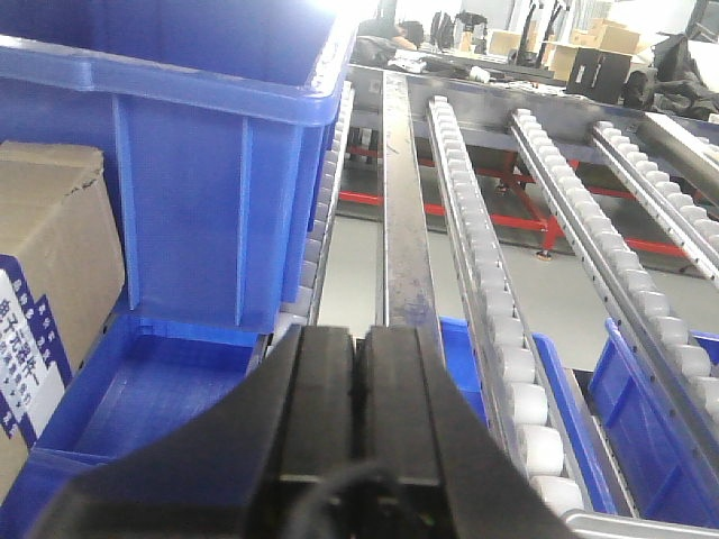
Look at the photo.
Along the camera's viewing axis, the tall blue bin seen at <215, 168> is 0.303 m out.
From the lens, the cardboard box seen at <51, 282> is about 0.276 m away.
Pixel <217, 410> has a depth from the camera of 0.082 m.
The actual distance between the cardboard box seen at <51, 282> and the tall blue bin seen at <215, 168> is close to 0.099 m.
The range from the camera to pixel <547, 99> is 0.962 m.
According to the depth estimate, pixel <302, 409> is 0.088 m from the camera.
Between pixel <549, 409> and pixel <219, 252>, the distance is 0.240 m.
